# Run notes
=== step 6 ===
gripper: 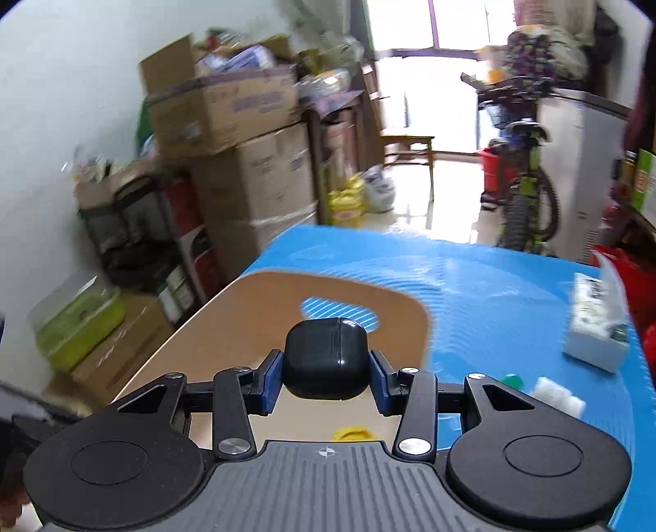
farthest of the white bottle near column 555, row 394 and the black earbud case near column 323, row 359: the white bottle
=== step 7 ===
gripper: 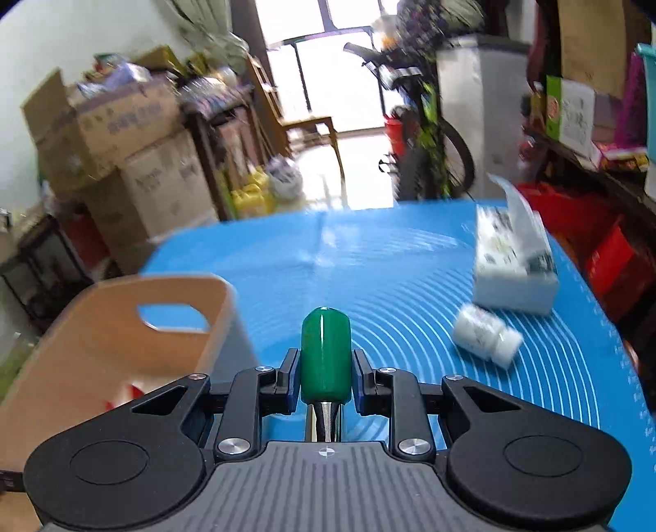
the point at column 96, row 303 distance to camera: 242 mm
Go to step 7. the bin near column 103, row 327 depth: 253 mm
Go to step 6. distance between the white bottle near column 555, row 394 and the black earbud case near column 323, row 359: 264 mm
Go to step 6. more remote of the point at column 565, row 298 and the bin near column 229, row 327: the point at column 565, row 298
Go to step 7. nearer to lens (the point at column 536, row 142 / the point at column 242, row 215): the point at column 536, row 142
